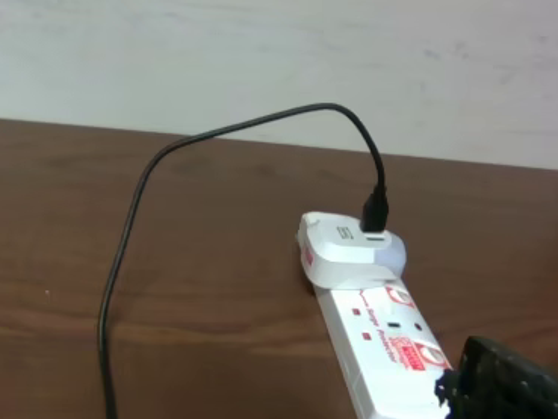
The point at (112, 34): how much farther than the point at (68, 241)? In centimetres, please. about 15.1 cm
Give me the direct distance from the point at (112, 34) to the point at (89, 386). In centimetres, please. about 40.6 cm
Calculate the distance from the point at (40, 389) to the point at (8, 307). In centimetres, please. about 7.4 cm
Report the depth value at the point at (8, 307). In centimetres, please. about 30.5 cm
please estimate depth for the point at (359, 266)
In centimetres, please. about 35.0 cm
